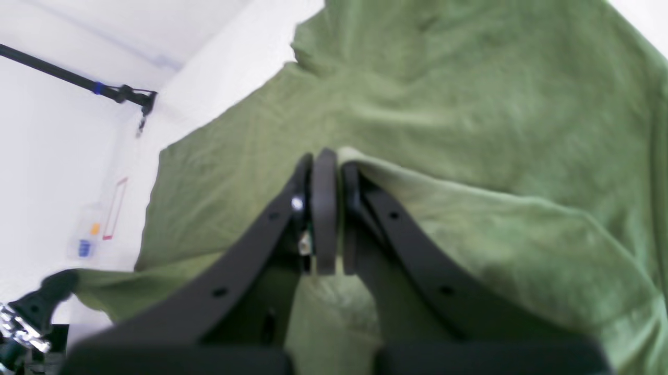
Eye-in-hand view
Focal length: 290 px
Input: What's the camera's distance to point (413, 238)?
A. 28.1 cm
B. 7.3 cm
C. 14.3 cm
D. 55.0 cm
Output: B
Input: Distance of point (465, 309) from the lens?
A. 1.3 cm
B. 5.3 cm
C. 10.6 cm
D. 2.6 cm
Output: B
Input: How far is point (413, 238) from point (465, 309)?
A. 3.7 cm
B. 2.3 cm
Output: B
